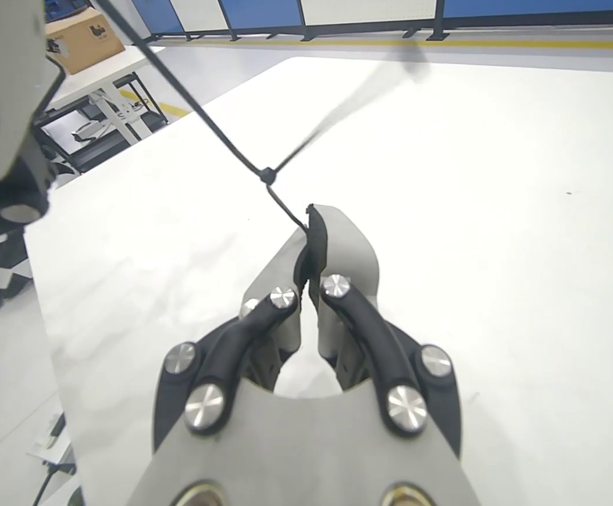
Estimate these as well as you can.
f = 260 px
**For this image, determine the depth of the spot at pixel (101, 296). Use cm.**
27.5 centimetres

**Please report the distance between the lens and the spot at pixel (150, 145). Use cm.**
43.4 centimetres

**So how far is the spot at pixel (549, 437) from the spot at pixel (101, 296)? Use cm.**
35.1 centimetres

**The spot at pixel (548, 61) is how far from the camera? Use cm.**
128.2 centimetres

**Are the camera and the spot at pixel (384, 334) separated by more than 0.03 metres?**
Yes

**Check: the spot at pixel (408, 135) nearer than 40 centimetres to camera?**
Yes

